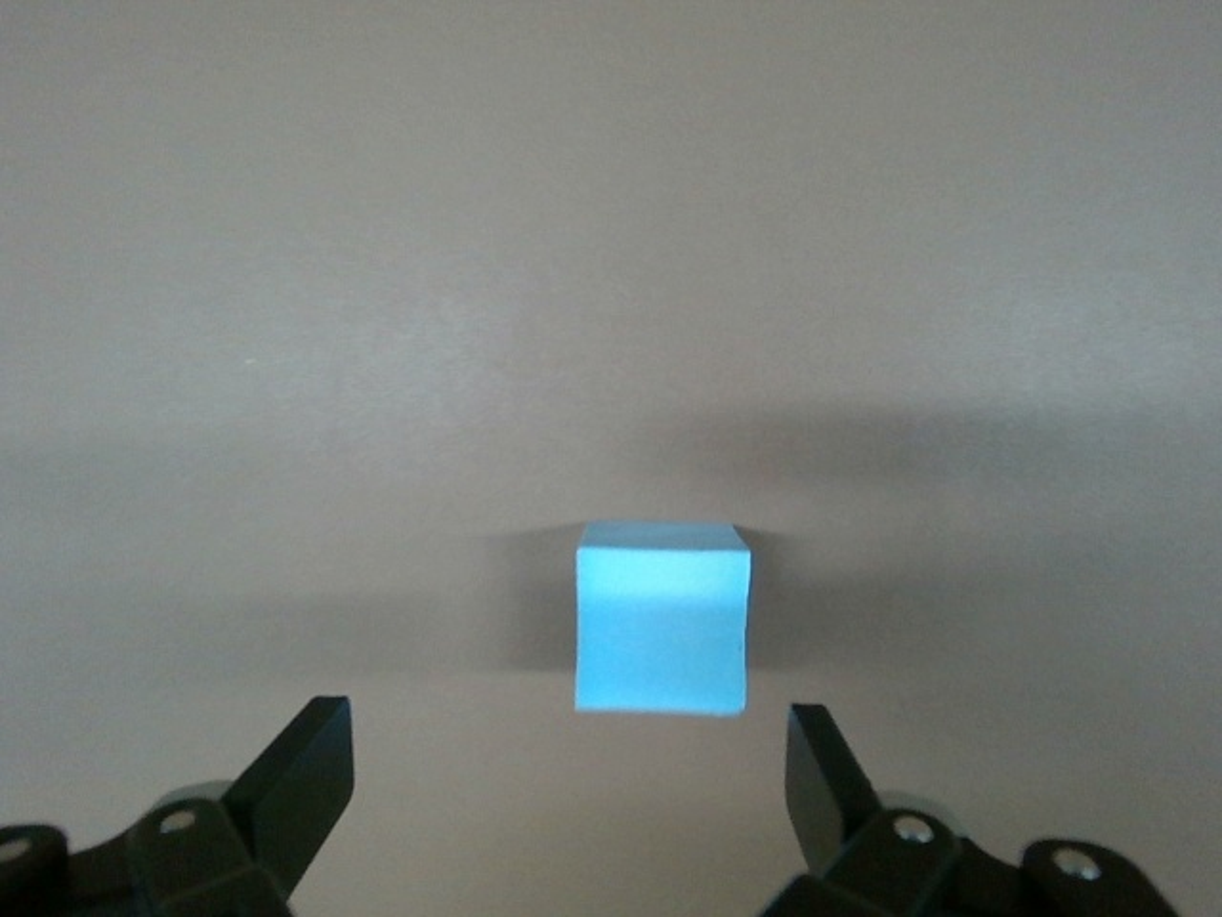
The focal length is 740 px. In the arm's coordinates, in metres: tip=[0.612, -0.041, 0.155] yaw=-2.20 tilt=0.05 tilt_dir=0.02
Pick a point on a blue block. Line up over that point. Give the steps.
Blue block: pixel (661, 618)
Going straight down, the gripper lands at: (595, 636)
Error right in the image ≈ 0.023 m
Error up in the image ≈ 0.006 m
Image right, in the arm's axes = (cos(yaw), sin(yaw)) = (cos(-2.20), sin(-2.20)) = (-0.589, -0.808)
Image up, in the arm's axes = (-sin(yaw), cos(yaw)) = (0.808, -0.589)
Move = error right × image right + error up × image up = 0.023 × (-0.589, -0.808) + 0.006 × (0.808, -0.589) = (-0.009, -0.022) m
Goal = tip + move = (0.612, -0.041) + (-0.009, -0.022) = (0.603, -0.063) m
Length of the move = √((-0.009)² + (-0.022)²) = 0.024 m
Lined up already (within 0.02 m)? 0.024 ≥ 0.02, so no
